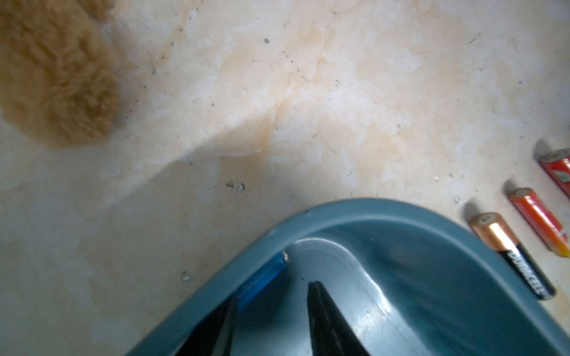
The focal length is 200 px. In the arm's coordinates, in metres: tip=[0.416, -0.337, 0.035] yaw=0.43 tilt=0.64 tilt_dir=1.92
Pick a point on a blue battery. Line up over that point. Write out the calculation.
Blue battery: at (262, 280)
Spot straight below the gripper: (277, 282)
Error right in the image ≈ -0.008 m
Error up in the image ≈ 0.002 m
Image right, in the arm's axes = (cos(yaw), sin(yaw)) = (cos(0.43), sin(0.43)) = (0.909, 0.417)
Image up, in the arm's axes = (-sin(yaw), cos(yaw)) = (-0.417, 0.909)
Move = error right · image right + error up · image up = -0.008 · (0.909, 0.417) + 0.002 · (-0.417, 0.909) = (-0.008, -0.002) m
Target = tip + move = (0.416, -0.337) + (-0.008, -0.002) = (0.408, -0.339) m
Distance to move = √((-0.008)² + (-0.002)²) = 0.008 m
Already lined up (within 0.02 m)? 0.008 < 0.02, so yes
